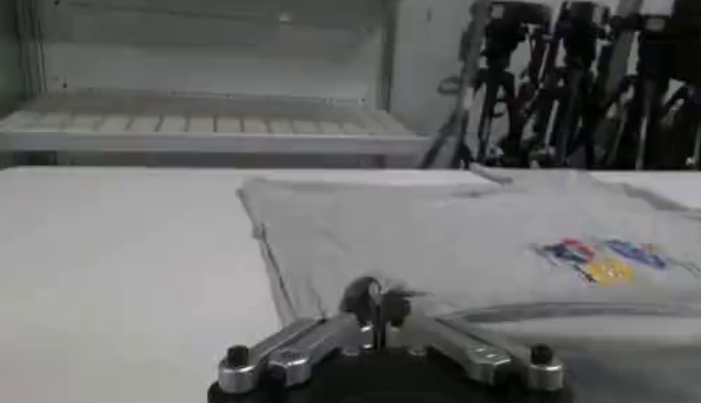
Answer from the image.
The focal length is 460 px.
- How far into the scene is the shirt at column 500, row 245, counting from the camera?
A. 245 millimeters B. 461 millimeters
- B
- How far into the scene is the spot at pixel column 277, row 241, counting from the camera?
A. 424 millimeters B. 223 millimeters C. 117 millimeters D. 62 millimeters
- A
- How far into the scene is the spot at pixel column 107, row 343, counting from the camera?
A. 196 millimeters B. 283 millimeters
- B
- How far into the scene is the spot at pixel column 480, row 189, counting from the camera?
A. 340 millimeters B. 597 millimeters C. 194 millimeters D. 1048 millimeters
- B
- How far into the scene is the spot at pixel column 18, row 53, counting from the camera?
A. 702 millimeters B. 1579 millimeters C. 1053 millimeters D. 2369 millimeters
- C
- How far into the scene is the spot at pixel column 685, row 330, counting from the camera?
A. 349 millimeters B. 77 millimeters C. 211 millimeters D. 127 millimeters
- A
